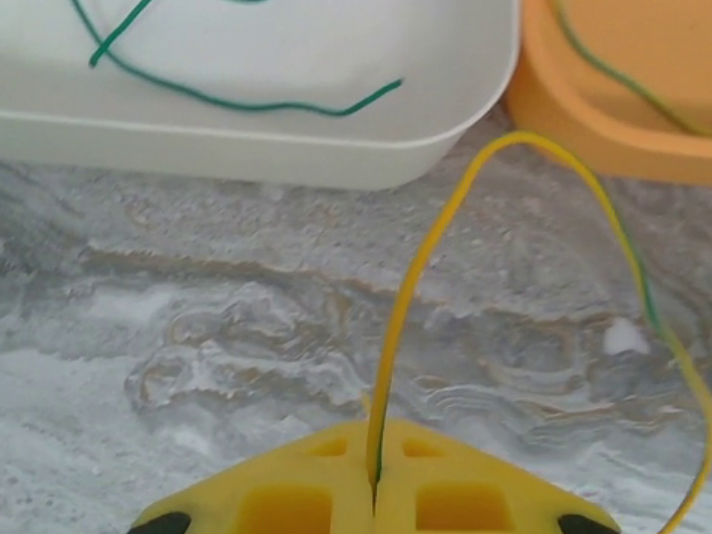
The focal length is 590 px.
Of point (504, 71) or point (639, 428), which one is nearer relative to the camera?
point (504, 71)

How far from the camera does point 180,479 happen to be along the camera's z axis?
0.25 meters

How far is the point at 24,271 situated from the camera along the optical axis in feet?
0.86

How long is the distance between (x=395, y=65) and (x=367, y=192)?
6.6cm

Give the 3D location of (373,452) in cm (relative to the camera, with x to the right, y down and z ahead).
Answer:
(0.2, 2.4, 7.9)

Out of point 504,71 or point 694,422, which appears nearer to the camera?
point 504,71

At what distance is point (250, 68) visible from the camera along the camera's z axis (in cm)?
28.2

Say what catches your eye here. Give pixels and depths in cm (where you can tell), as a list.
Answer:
- marbled table (105, 325): 25.9 cm
- loose yellow-green wire (398, 314)
- pale green wire (596, 60)

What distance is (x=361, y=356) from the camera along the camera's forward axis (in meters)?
0.27

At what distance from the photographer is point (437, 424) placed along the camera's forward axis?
261 millimetres

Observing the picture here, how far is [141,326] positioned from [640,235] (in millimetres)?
240

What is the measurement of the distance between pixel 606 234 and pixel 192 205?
0.20 meters

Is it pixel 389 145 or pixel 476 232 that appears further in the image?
pixel 476 232

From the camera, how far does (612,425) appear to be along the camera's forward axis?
10.50 inches

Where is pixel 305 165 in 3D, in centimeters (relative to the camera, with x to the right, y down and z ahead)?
(-2.0, -4.0, 23.0)

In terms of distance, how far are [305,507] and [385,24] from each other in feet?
0.87

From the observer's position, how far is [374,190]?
28.0 cm

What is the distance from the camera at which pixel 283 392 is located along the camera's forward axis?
0.26 meters
